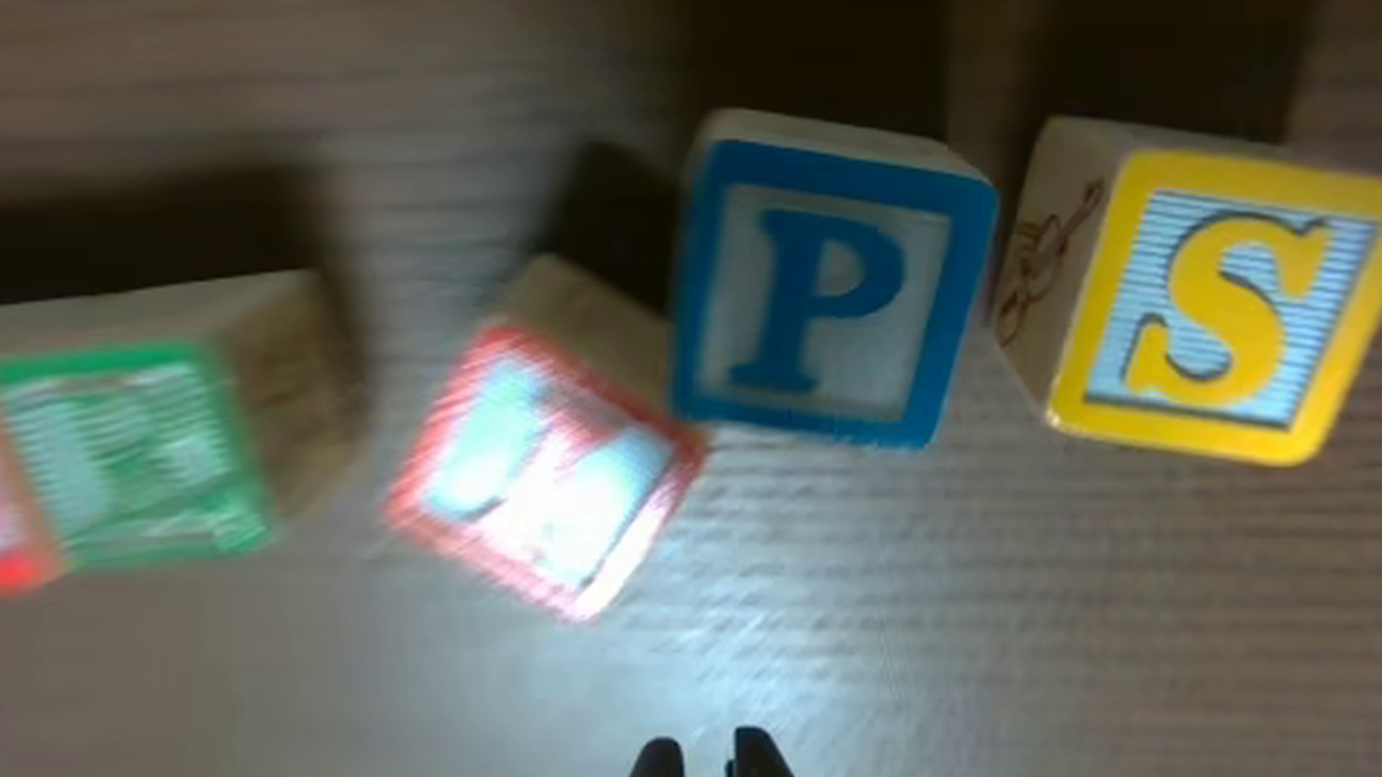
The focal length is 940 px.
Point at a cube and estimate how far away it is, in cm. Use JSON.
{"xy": [1209, 250], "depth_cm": 9.3}
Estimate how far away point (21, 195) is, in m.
0.129
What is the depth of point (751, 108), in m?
0.118
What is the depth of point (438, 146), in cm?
12.3
